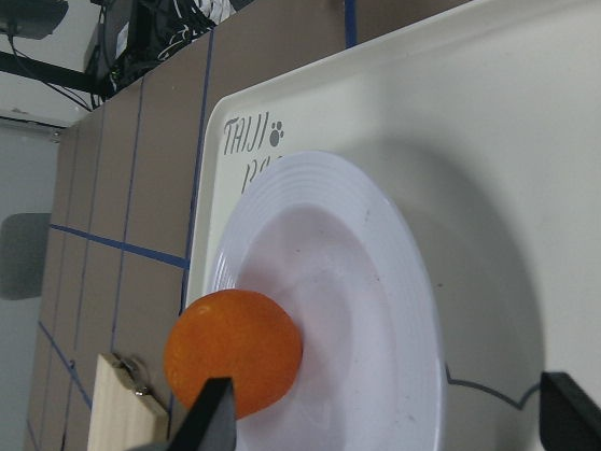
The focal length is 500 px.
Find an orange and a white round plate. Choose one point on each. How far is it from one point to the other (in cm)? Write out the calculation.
Orange: at (235, 334), depth ≈ 26.8 cm
White round plate: at (317, 240), depth ≈ 29.6 cm
Offset in the image plane ≈ 6.4 cm
Depth offset = 29.6 − 26.8 = 2.8 cm
Total distance = √(offset in the image plane² + depth offset²) = √(6.4² + 2.8²) = 7.0 cm
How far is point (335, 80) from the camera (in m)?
0.32
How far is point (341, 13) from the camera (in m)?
0.33
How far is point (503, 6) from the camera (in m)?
0.22
